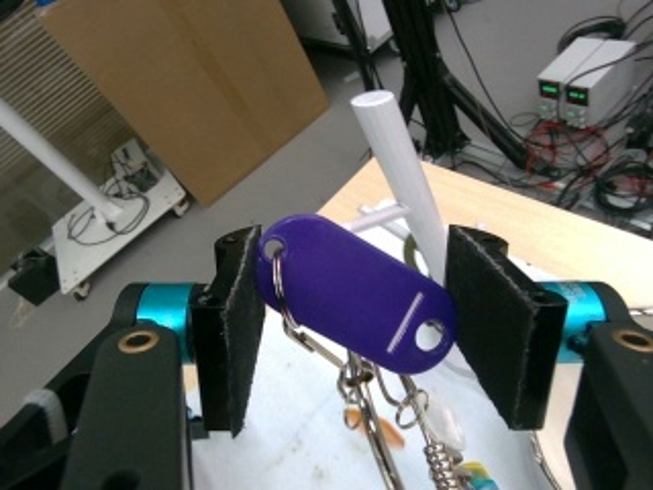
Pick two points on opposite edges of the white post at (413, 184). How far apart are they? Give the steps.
True size ~ 1.8 cm
Opposite edges: (393, 193), (425, 179)
Size in pixels = sqrt((425 - 393)**2 + (193 - 179)**2) = 35 px
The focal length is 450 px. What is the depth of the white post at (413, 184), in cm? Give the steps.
Distance from the camera = focal length * true size / size in pixels = 450 * 1.8 / 35 = 23.1 cm
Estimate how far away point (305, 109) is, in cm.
193.5
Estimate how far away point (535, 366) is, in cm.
7.4
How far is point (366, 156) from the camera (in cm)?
167.3
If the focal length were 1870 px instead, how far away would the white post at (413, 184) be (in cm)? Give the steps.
Distance from the camera = focal length * true size / size in pixels = 1870 * 1.8 / 35 = 96.2 cm
